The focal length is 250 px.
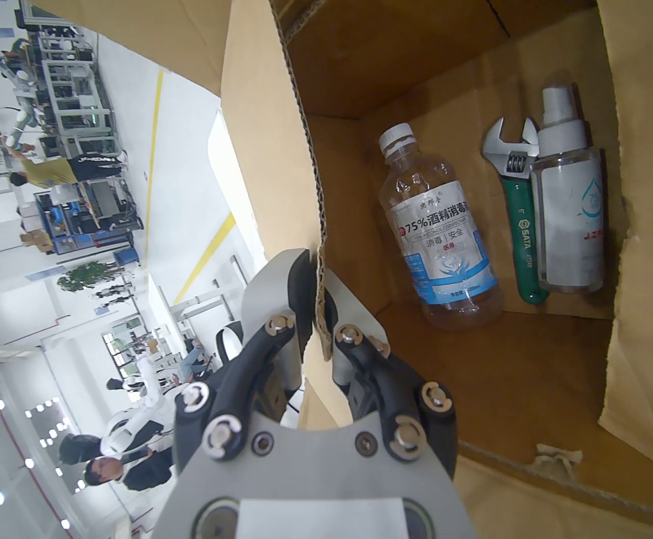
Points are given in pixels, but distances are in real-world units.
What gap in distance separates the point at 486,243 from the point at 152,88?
2958mm

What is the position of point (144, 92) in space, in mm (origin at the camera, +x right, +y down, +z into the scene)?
(-1667, -1724, 2204)

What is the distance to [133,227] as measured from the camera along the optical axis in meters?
4.154

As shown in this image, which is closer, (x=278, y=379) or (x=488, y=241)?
(x=278, y=379)

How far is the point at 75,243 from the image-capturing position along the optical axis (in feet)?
13.751

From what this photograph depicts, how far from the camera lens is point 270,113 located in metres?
0.118

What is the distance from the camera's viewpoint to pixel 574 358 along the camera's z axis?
150mm

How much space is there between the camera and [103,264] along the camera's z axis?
471.7 centimetres

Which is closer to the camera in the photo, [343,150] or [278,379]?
[278,379]

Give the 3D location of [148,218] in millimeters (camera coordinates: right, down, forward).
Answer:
(-2555, -805, 3600)

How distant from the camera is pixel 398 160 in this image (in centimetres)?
20.1

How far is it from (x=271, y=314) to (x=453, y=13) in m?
0.193

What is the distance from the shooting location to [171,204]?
8.945 ft

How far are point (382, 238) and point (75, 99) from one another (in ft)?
16.862

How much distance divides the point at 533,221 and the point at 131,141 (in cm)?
415.7

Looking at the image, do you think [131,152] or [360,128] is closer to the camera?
[360,128]

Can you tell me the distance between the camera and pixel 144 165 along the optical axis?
9.720 feet

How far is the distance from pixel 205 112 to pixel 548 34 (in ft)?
6.461

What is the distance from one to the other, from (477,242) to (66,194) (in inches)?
230.63

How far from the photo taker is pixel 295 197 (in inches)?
4.90

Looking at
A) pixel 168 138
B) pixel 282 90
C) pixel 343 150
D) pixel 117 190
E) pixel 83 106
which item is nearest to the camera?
pixel 282 90

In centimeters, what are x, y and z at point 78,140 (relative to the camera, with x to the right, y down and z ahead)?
(-351.3, -192.7, 328.8)

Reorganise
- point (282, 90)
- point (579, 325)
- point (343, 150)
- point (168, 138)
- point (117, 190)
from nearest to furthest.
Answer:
1. point (282, 90)
2. point (579, 325)
3. point (343, 150)
4. point (168, 138)
5. point (117, 190)
